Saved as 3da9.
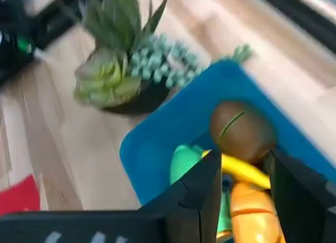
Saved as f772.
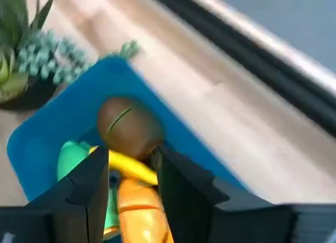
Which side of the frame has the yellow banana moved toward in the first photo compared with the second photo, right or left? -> right
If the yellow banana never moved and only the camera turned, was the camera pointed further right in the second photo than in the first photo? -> yes
